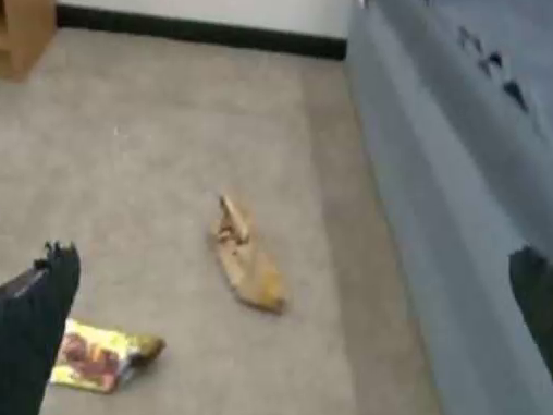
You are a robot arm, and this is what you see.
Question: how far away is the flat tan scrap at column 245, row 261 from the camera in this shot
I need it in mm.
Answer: approximately 804 millimeters

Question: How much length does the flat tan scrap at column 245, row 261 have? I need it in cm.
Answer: approximately 16.3 centimeters

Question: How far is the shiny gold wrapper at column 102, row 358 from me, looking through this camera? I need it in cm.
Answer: approximately 68.5 centimeters

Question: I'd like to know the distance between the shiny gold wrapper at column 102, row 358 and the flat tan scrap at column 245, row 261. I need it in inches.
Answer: approximately 9.3 inches

